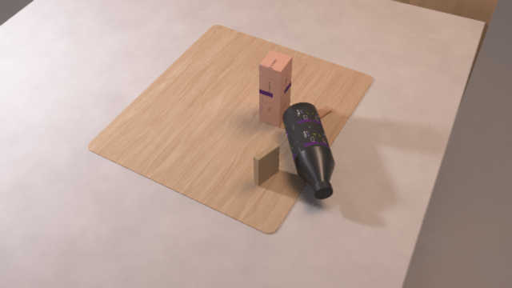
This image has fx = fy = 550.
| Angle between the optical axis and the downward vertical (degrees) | 43° |
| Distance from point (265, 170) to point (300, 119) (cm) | 11 centimeters |
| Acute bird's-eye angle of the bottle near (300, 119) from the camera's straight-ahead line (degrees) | 9° |
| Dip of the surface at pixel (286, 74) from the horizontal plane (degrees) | 89° |
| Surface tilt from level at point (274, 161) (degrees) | 90° |
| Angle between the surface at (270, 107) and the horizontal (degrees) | 90° |
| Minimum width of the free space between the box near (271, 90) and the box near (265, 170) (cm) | 10 centimeters |
